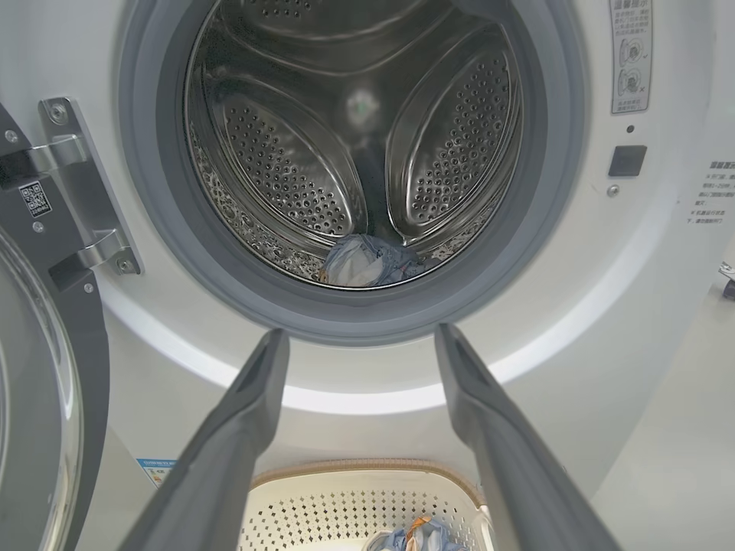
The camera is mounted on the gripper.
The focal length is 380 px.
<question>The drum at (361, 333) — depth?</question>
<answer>Approximately 351 millimetres.</answer>
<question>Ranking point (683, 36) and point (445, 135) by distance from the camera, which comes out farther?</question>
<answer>That's point (445, 135).</answer>
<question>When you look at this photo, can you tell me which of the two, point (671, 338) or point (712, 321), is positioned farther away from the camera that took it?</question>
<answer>Point (712, 321), by depth.</answer>
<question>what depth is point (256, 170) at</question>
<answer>About 601 millimetres.</answer>
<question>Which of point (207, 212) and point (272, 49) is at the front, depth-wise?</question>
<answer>Going with point (207, 212).</answer>
